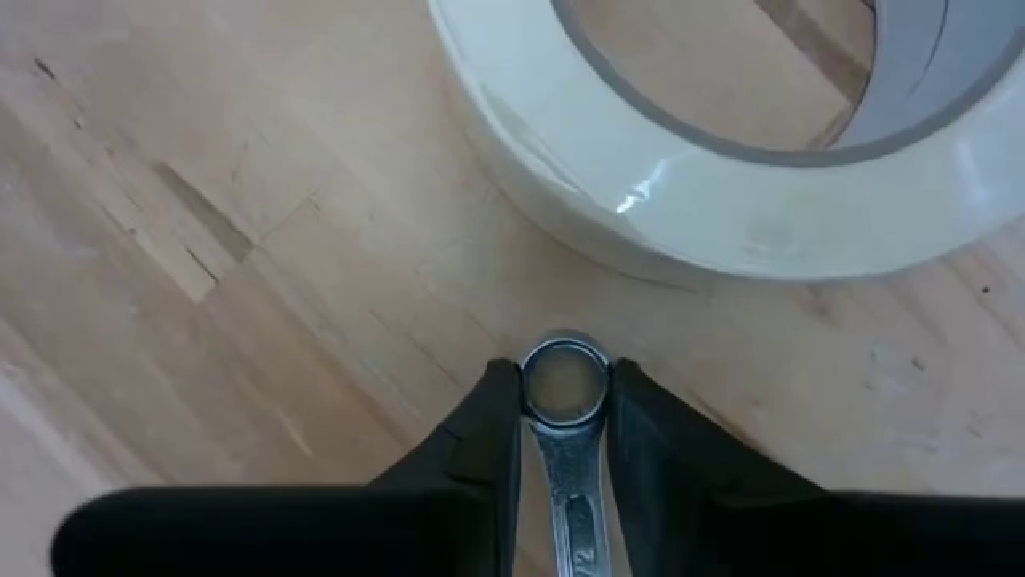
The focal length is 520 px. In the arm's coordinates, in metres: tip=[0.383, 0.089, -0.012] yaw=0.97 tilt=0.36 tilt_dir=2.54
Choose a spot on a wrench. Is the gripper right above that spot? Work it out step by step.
Wrench: pixel (562, 393)
Where the gripper would land: (565, 378)
Error right in the image ≈ 0.000 m
Error up in the image ≈ -0.001 m
Image right, in the arm's axes = (cos(yaw), sin(yaw)) = (cos(0.97), sin(0.97)) = (0.565, 0.825)
Image up, in the arm's axes = (-sin(yaw), cos(yaw)) = (-0.825, 0.565)
Move = error right · image right + error up · image up = 0.000 · (0.565, 0.825) + (-0.001) · (-0.825, 0.565) = (0.001, -0.001) m
New position = tip + move = (0.383, 0.089) + (0.001, -0.001) = (0.384, 0.088) m
Distance to move = √(0.001² + (-0.001)²) = 0.001 m
Lined up (within 0.02 m)? 0.001 < 0.02, so yes
